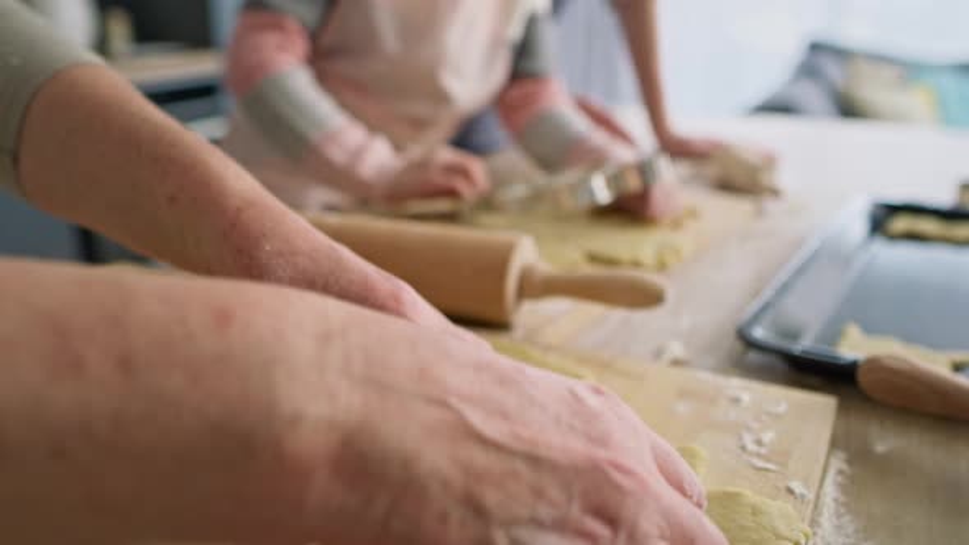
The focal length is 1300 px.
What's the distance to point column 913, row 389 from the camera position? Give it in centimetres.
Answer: Roughly 86.7 centimetres from the viewpoint.
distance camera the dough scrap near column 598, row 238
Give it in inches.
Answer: Looks like 47.1 inches.
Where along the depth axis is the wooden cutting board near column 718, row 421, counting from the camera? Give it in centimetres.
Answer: Looks like 85.8 centimetres.
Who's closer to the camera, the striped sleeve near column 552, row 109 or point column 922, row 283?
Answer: Point column 922, row 283, by the look of it.
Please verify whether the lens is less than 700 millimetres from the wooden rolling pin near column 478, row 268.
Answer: No
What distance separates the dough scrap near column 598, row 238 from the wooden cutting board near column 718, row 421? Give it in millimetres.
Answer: About 365 millimetres, straight-line.
